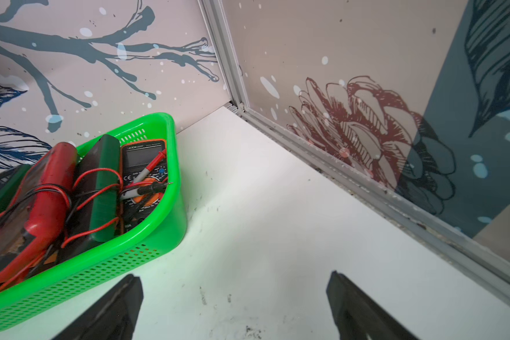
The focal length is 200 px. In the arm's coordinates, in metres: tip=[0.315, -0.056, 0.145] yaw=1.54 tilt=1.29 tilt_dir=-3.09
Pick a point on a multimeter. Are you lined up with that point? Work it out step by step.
Multimeter: pixel (140, 152)
Spot straight below the gripper: (274, 338)
Gap right in the image ≈ -0.177 m
Gap up in the image ≈ 0.223 m
Image right, in the arm's axes = (cos(yaw), sin(yaw)) = (cos(1.54), sin(1.54)) = (0.031, 1.000)
Image up, in the arm's axes = (-sin(yaw), cos(yaw)) = (-1.000, 0.031)
Move = gap right · image right + gap up · image up = -0.177 · (0.031, 1.000) + 0.223 · (-1.000, 0.031) = (-0.228, -0.170) m
Goal = tip + move = (0.315, -0.056) + (-0.228, -0.170) = (0.087, -0.226) m
Distance to move = √((-0.228)² + (-0.170)²) = 0.284 m
Lined up (within 0.02 m)? 0.284 ≥ 0.02, so no
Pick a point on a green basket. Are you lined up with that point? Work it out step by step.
Green basket: pixel (165, 239)
Spot straight below the gripper: (274, 338)
Gap right in the image ≈ -0.120 m
Gap up in the image ≈ 0.091 m
Image right, in the arm's axes = (cos(yaw), sin(yaw)) = (cos(1.54), sin(1.54)) = (0.031, 1.000)
Image up, in the arm's axes = (-sin(yaw), cos(yaw)) = (-1.000, 0.031)
Move = gap right · image right + gap up · image up = -0.120 · (0.031, 1.000) + 0.091 · (-1.000, 0.031) = (-0.095, -0.117) m
Goal = tip + move = (0.315, -0.056) + (-0.095, -0.117) = (0.220, -0.173) m
Distance to move = √((-0.095)² + (-0.117)²) = 0.151 m
Lined up (within 0.02 m)? 0.151 ≥ 0.02, so no
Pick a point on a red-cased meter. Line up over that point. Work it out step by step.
Red-cased meter: pixel (26, 230)
Spot straight below the gripper: (274, 338)
Gap right in the image ≈ -0.224 m
Gap up in the image ≈ 0.071 m
Image right, in the arm's axes = (cos(yaw), sin(yaw)) = (cos(1.54), sin(1.54)) = (0.031, 1.000)
Image up, in the arm's axes = (-sin(yaw), cos(yaw)) = (-1.000, 0.031)
Move = gap right · image right + gap up · image up = -0.224 · (0.031, 1.000) + 0.071 · (-1.000, 0.031) = (-0.078, -0.222) m
Goal = tip + move = (0.315, -0.056) + (-0.078, -0.222) = (0.237, -0.278) m
Distance to move = √((-0.078)² + (-0.222)²) = 0.235 m
Lined up before the move (within 0.02 m)? 0.235 ≥ 0.02, so no
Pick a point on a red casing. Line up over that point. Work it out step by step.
Red casing: pixel (43, 225)
Spot straight below the gripper: (274, 338)
Gap right in the image ≈ -0.215 m
Gap up in the image ≈ 0.078 m
Image right, in the arm's axes = (cos(yaw), sin(yaw)) = (cos(1.54), sin(1.54)) = (0.031, 1.000)
Image up, in the arm's axes = (-sin(yaw), cos(yaw)) = (-1.000, 0.031)
Move = gap right · image right + gap up · image up = -0.215 · (0.031, 1.000) + 0.078 · (-1.000, 0.031) = (-0.085, -0.213) m
Goal = tip + move = (0.315, -0.056) + (-0.085, -0.213) = (0.230, -0.269) m
Distance to move = √((-0.085)² + (-0.213)²) = 0.229 m
Lined up before the move (within 0.02 m)? 0.229 ≥ 0.02, so no
